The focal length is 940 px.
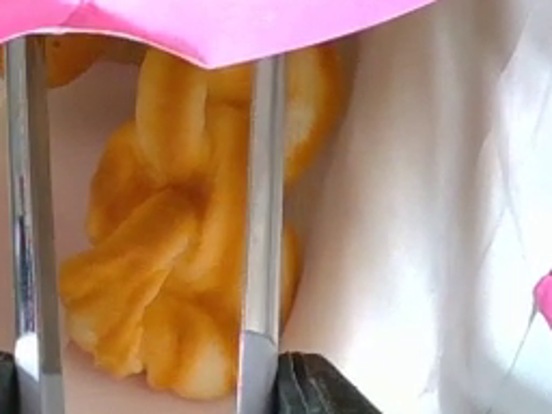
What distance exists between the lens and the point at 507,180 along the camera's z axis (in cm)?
16.0

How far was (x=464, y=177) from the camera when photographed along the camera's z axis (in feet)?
0.543

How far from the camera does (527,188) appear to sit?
15.8 centimetres

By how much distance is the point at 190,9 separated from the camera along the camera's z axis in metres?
0.109

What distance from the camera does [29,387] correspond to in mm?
132

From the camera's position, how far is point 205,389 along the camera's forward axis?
23.9 cm

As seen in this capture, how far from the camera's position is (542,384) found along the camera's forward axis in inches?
5.99

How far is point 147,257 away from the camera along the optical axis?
23.7 centimetres
